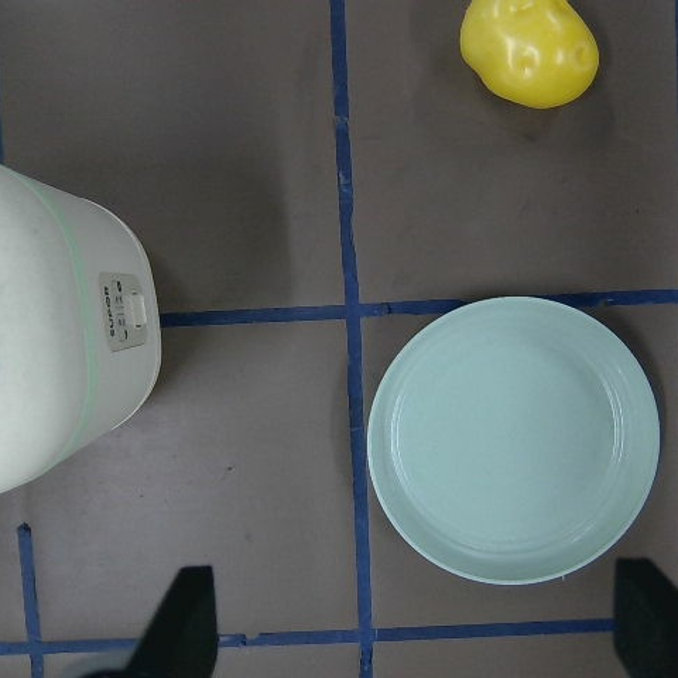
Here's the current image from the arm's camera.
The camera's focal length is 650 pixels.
Input: Determine which is closer to the fingertips between the small control strip and the cooker.
Output: Given the small control strip and the cooker, the closer one to the gripper is the cooker.
